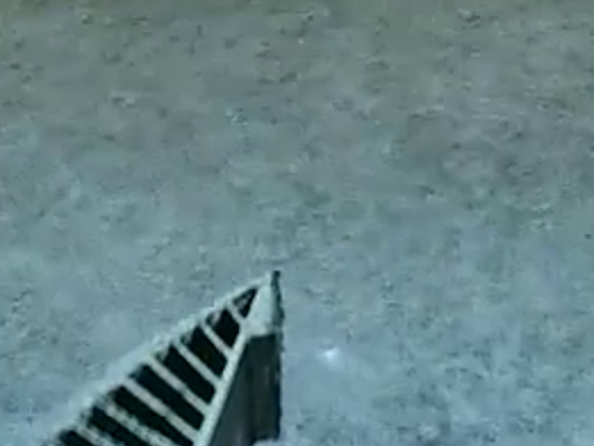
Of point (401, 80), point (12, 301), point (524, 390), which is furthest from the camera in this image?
point (401, 80)

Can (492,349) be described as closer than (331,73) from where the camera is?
Yes

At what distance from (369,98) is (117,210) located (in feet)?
0.31

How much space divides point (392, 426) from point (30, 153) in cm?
17.0

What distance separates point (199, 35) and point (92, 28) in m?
0.05

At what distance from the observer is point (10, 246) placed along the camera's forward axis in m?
0.33

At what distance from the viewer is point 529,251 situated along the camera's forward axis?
0.991ft

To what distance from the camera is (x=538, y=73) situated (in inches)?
14.08

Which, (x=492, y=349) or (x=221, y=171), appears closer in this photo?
(x=492, y=349)

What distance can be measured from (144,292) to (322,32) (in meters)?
0.14

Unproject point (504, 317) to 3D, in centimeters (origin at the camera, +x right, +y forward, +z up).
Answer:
(5.8, 28.7, -2.6)

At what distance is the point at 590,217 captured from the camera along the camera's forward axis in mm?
308

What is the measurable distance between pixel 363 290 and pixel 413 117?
0.08m

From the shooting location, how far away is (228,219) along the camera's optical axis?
12.92 inches

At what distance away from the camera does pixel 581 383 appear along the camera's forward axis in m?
0.27

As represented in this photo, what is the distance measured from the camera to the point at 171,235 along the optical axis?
1.070 feet

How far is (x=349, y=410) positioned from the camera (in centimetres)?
27.3

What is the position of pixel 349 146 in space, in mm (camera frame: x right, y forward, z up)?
(18, 344, 26)

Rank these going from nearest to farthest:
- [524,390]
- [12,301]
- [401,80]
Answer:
1. [524,390]
2. [12,301]
3. [401,80]

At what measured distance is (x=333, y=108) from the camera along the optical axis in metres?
0.36

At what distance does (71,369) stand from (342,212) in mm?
94

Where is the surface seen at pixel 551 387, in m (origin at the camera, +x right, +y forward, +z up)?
(0.066, 0.269, -0.043)

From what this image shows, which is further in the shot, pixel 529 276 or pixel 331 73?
pixel 331 73
